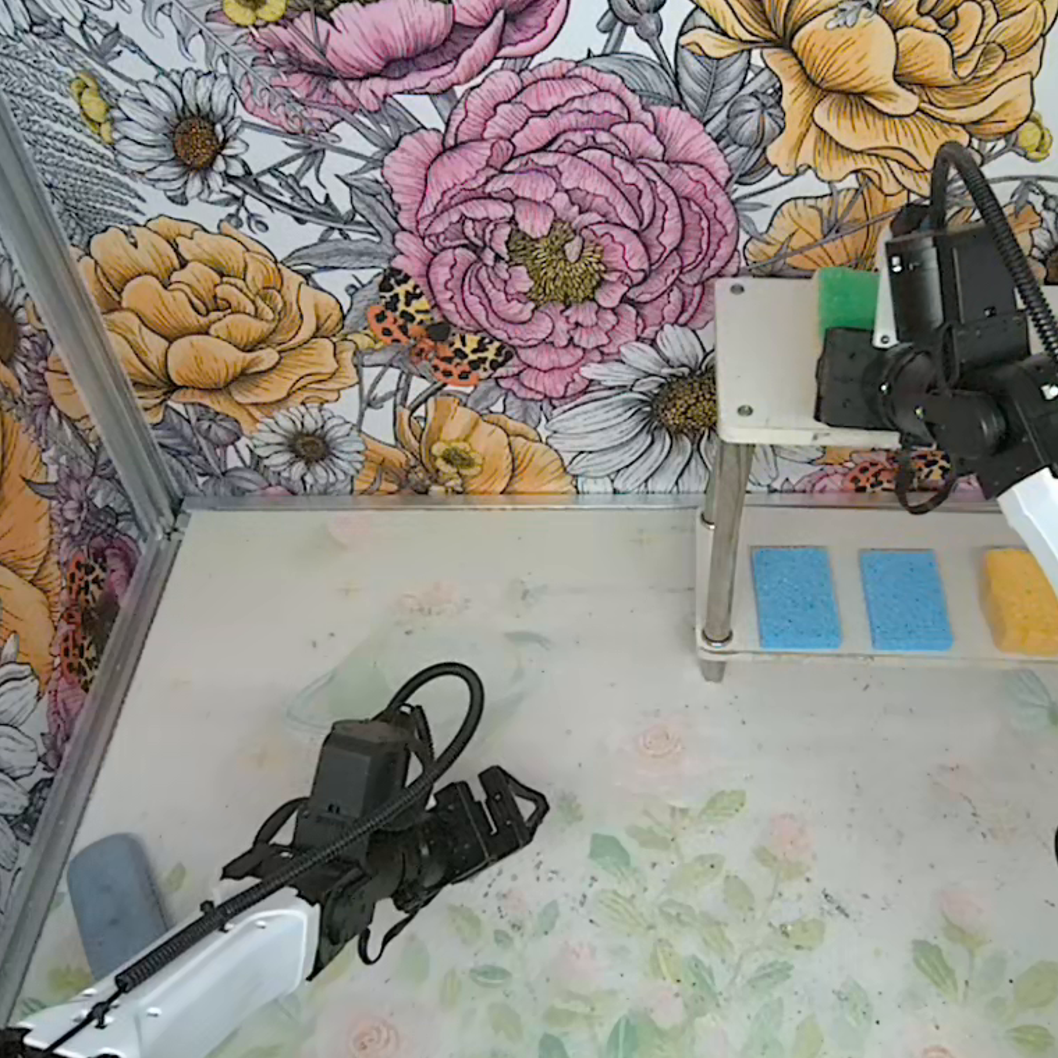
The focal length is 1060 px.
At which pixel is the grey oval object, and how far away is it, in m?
(116, 895), 0.906 m
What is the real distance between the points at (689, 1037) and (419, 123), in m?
0.821
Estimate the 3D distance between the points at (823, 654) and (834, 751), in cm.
9.5
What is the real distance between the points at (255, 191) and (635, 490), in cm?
52.6
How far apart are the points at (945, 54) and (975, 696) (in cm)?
59.4
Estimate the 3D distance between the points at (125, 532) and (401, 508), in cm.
31.4
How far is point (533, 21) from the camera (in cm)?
89.0
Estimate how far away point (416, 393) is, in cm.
117.7
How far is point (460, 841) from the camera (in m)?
0.792
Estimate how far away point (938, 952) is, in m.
0.897
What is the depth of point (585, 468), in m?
1.261
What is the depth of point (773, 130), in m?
0.957
